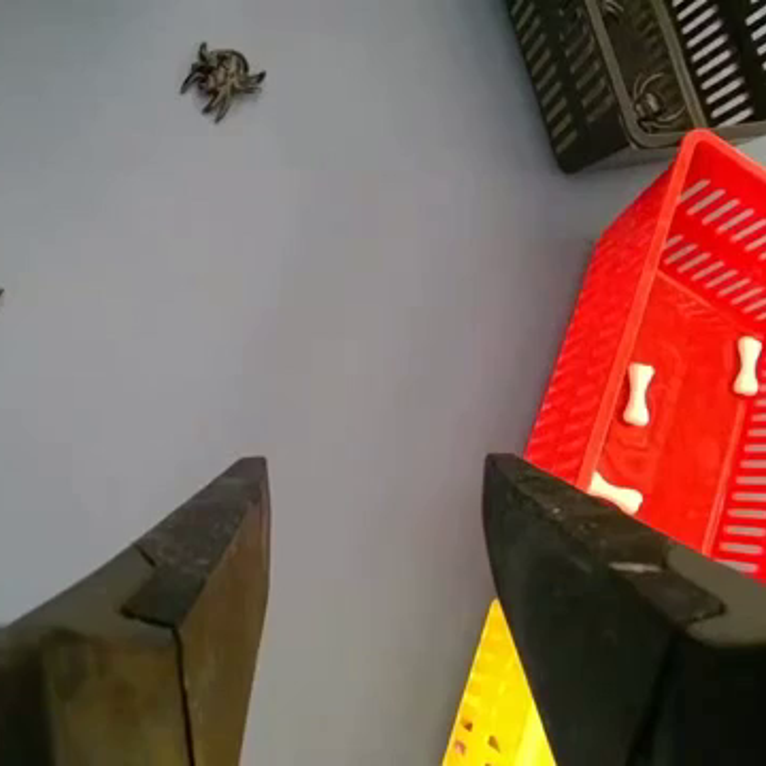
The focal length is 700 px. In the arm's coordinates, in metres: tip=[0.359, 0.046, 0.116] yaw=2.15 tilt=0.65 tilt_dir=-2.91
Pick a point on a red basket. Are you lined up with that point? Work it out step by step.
Red basket: at (737, 405)
Where the gripper would land if it went straight down: (247, 527)
Gap right in the picture: about 0.204 m
Gap up in the picture: about 0.052 m
Picture right, in the arm's axes = (cos(yaw), sin(yaw)) = (cos(2.15), sin(2.15)) = (-0.547, 0.837)
Picture up, in the arm's axes = (-sin(yaw), cos(yaw)) = (-0.837, -0.547)
Move = gap right * picture right + gap up * picture up = 0.204 * (-0.547, 0.837) + 0.052 * (-0.837, -0.547) = (-0.155, 0.142) m
Goal = tip + move = (0.359, 0.046) + (-0.155, 0.142) = (0.204, 0.188) m
Distance to move = sqrt((-0.155)^2 + 0.142^2) = 0.210 m
Lined up (within 0.02 m)? 0.210 >= 0.02, so no
